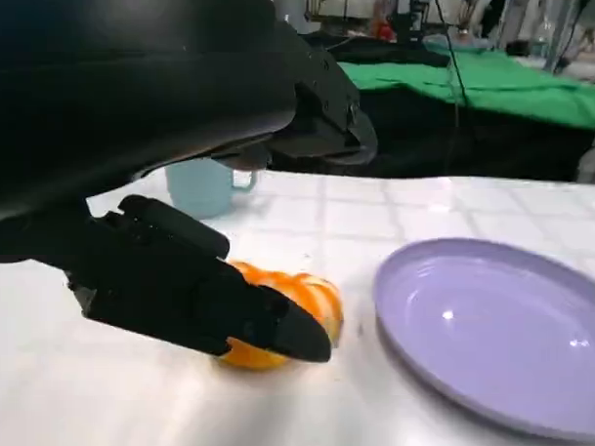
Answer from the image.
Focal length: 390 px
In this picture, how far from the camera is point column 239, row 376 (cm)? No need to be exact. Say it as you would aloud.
Twenty-five centimetres
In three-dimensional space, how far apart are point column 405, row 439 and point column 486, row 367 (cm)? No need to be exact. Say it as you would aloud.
Nine centimetres
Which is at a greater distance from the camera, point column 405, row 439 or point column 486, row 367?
Point column 486, row 367
